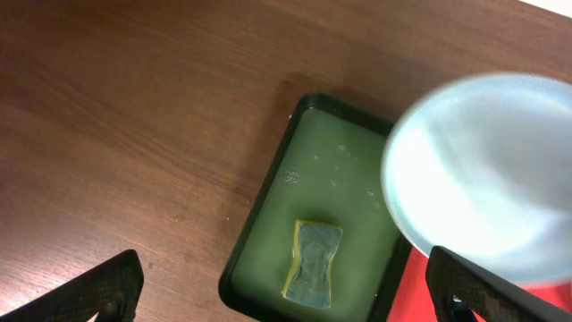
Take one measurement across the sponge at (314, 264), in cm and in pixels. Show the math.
Actual size ≈ 4.5 cm
Endpoints: (292, 260), (331, 267)
Apparent size = √((331 − 292)² + (267 − 260)²) = 40 px
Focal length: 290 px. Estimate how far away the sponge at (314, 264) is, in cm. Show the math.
Depth = focal length × actual size / apparent size = 290 × 4.5 / 40 = 32.6 cm
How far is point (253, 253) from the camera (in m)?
0.358
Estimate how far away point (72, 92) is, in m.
0.399
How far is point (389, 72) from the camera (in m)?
0.409
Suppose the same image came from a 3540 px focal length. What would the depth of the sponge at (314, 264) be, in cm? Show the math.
Depth = focal length × actual size / apparent size = 3540 × 4.5 / 40 = 398.2 cm
